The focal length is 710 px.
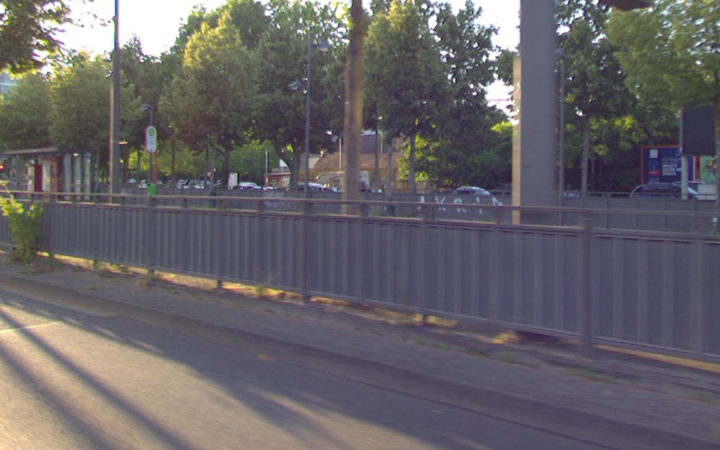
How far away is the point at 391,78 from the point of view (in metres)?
22.6

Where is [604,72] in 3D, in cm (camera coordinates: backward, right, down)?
(-3021, 1071, -648)

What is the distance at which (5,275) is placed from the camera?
9.99 meters

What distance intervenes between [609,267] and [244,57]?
26.2 metres

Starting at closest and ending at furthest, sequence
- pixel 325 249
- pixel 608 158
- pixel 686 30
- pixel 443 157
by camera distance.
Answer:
1. pixel 325 249
2. pixel 686 30
3. pixel 608 158
4. pixel 443 157

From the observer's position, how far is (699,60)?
13912 millimetres

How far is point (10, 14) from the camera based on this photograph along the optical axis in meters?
14.1

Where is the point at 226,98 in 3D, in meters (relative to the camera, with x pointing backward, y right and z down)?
(-28.20, -5.23, -4.87)

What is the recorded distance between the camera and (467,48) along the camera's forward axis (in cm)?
3647

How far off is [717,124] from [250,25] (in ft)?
116

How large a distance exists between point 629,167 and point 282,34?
998 inches

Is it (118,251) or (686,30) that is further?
(686,30)

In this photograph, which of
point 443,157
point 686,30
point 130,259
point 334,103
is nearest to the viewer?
point 130,259

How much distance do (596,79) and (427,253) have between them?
24.6 metres

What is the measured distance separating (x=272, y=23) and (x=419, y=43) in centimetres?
3360

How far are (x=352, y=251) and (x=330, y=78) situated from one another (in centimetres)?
3364

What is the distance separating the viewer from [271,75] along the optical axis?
41.6 m

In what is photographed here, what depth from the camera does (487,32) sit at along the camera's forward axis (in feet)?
117

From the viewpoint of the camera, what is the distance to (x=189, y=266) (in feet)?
26.2

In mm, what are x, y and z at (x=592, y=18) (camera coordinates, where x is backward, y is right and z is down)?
(-28861, 9803, -8418)

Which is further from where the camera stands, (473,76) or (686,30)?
(473,76)

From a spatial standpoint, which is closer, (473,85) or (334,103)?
(473,85)

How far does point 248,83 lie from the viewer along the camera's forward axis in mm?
29451
